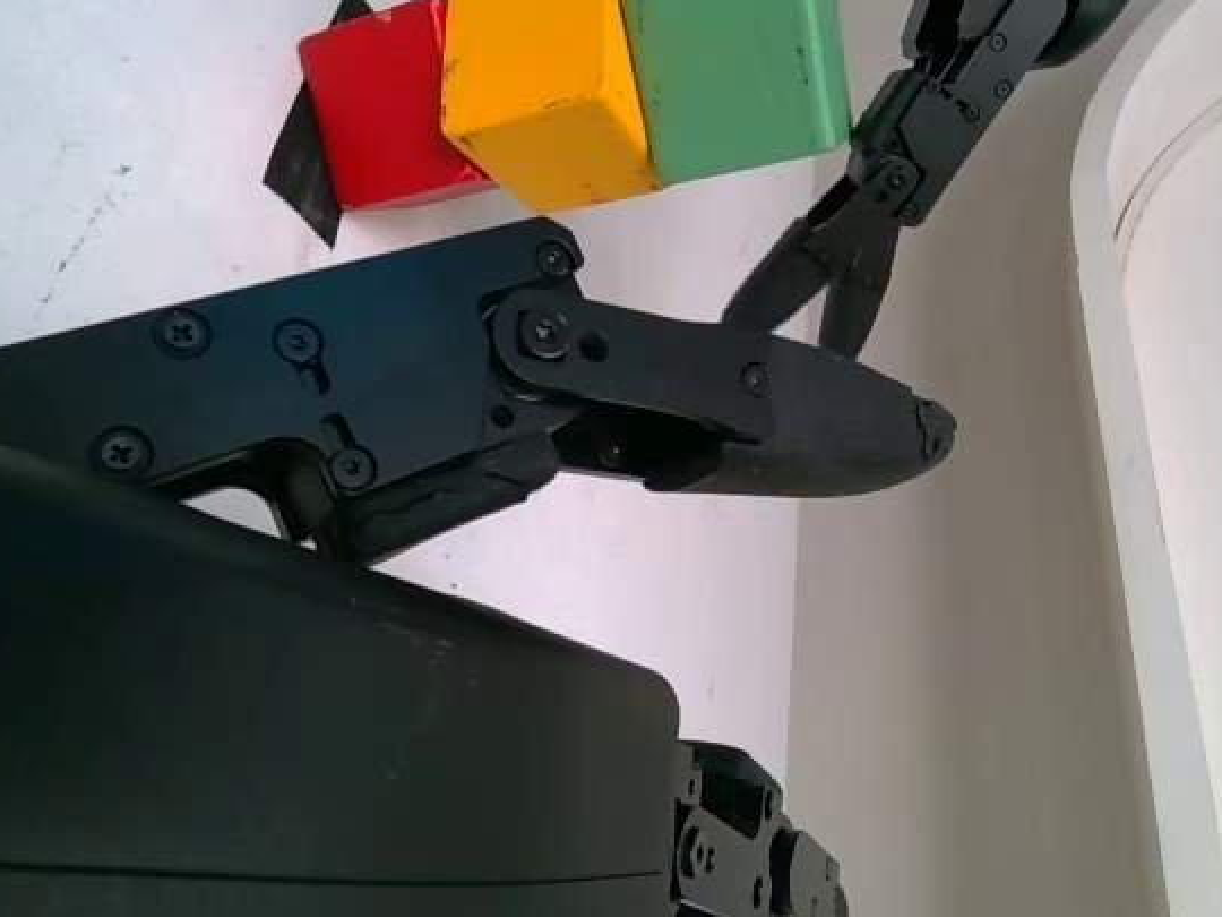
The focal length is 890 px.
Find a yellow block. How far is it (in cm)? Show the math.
Pixel: (541, 103)
Edge pixels: (445, 88), (629, 67)
Span in pixels = √((629 − 445)² + (88 − 67)²) = 185 px
True span ≈ 4.9 cm
Depth = focal length × true span / span in pixels = 890 × 4.9 / 185 = 23.6 cm
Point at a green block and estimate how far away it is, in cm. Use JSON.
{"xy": [738, 57], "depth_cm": 22.9}
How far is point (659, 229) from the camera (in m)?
0.531
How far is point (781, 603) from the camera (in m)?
0.700
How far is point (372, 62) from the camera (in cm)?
24.8
